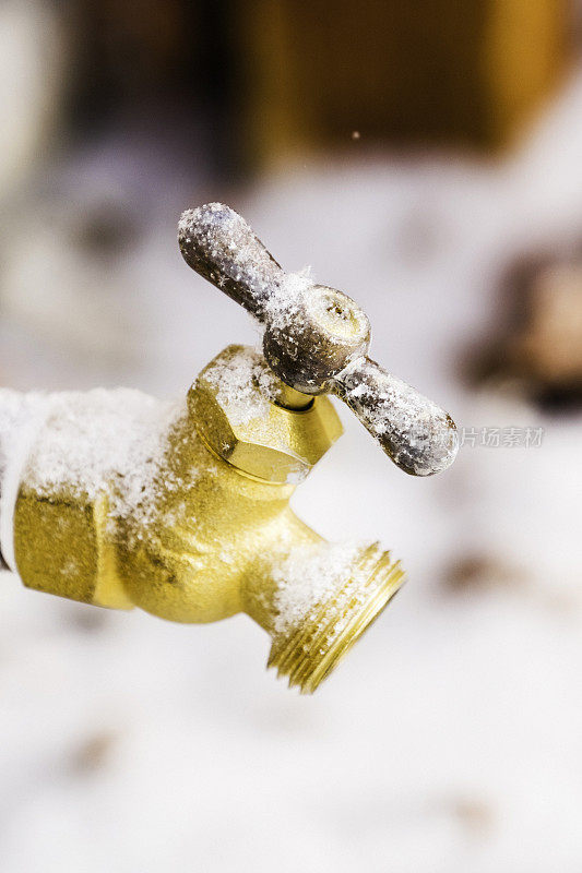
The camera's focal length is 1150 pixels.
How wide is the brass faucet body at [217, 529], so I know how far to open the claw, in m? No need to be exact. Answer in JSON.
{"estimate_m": 0.07}

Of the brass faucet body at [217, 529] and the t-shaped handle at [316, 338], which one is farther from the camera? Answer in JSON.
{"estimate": "brass faucet body"}

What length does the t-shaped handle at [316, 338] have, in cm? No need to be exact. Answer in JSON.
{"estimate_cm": 6}

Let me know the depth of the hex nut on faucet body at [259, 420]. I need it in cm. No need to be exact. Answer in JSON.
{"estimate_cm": 19}

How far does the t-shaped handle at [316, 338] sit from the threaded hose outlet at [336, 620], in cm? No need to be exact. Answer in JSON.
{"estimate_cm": 5}

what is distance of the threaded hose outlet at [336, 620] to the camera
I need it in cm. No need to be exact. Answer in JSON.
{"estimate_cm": 19}

